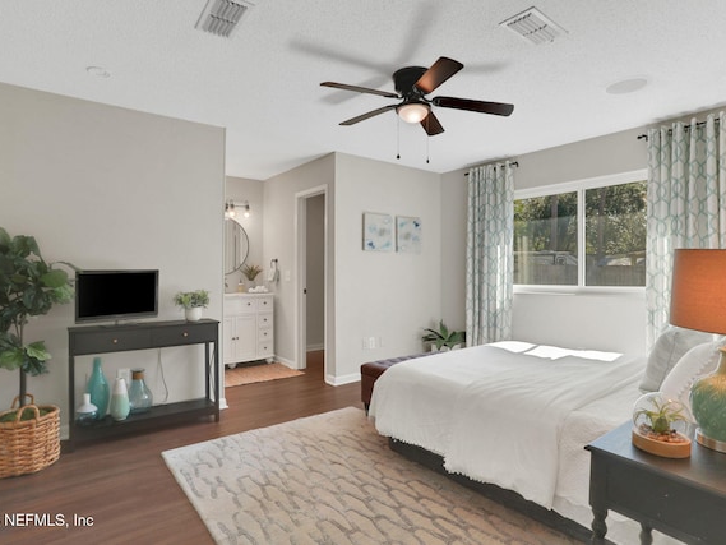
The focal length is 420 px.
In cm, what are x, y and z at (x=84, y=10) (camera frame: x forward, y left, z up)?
(214, 143, 135)

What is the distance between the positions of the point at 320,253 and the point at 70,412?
168 inches

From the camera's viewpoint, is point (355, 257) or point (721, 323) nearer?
point (721, 323)

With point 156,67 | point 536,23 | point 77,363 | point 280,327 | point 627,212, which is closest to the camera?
point 536,23

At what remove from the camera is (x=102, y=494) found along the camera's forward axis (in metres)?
2.37

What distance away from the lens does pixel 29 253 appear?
110 inches

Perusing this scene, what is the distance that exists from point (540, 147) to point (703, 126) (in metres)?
1.40

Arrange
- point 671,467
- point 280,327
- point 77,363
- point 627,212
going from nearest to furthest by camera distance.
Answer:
point 671,467, point 77,363, point 627,212, point 280,327

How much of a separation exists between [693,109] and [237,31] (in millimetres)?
3617

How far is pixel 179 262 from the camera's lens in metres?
3.66

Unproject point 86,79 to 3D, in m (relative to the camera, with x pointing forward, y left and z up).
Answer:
(2.89, 1.93, 1.34)

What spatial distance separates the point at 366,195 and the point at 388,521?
3.56 metres

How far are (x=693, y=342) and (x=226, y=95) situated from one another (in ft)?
11.3

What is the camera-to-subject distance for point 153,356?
11.6ft

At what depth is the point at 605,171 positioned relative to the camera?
4.15m

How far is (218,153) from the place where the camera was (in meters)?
3.87

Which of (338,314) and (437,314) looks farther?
(437,314)

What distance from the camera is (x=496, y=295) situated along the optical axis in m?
4.86

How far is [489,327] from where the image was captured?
495cm

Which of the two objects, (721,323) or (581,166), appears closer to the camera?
(721,323)

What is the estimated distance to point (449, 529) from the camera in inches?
80.1

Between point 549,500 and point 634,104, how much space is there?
3086 mm

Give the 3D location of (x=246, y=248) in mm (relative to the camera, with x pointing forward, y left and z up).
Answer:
(5992, 1672, 349)
